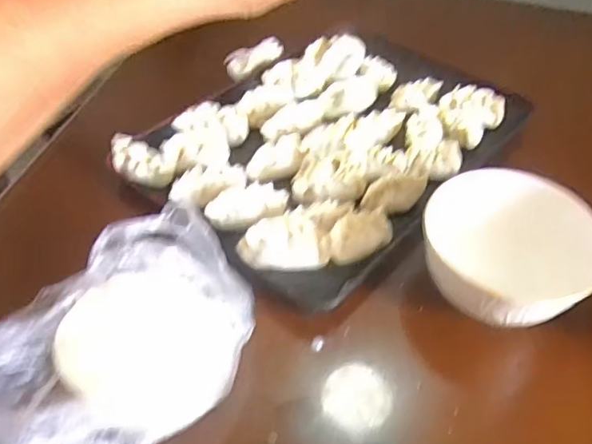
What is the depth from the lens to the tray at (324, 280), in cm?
46.2
